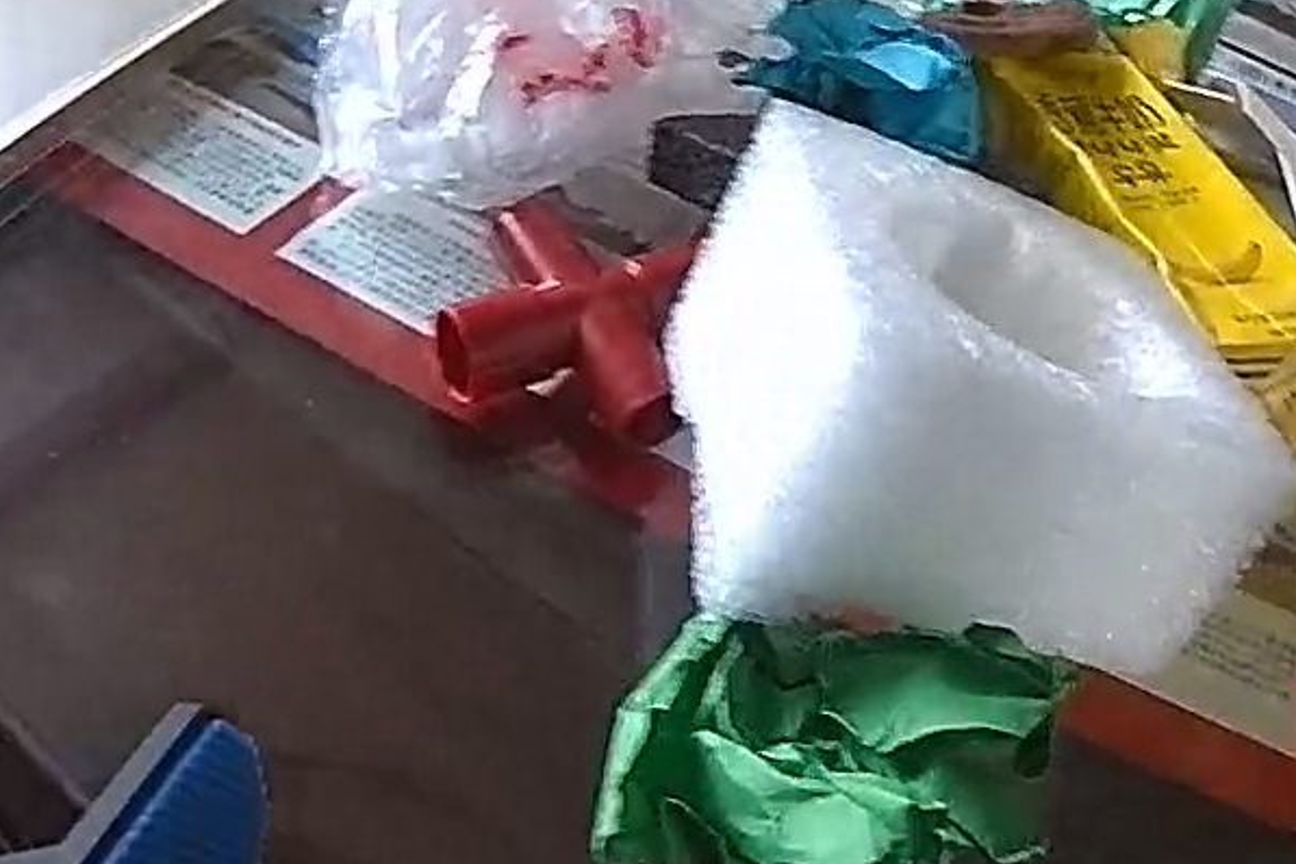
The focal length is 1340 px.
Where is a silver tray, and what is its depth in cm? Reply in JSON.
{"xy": [37, 44], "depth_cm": 29.7}
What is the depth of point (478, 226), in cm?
30.2
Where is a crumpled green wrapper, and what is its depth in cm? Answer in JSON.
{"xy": [830, 782], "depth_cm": 17.0}
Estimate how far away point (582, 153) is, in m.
0.287
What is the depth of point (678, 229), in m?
0.318
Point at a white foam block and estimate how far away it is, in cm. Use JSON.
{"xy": [971, 413], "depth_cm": 18.4}
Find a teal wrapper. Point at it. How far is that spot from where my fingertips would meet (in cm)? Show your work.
Where the fingertips would meet: pixel (798, 688), depth ≈ 13.1 cm
Teal wrapper: pixel (873, 55), depth ≈ 26.8 cm
Forward = object depth - fingertip depth = 26.8 - 13.1 = 13.7 cm
Right of the fingertips ≈ 1.5 cm
Down from the fingertips ≈ -9.3 cm
Distance = sqrt(forward^2 + right^2 + down^2) = sqrt(13.7^2 + 1.5^2 + (-9.3)^2) = 16.6 cm
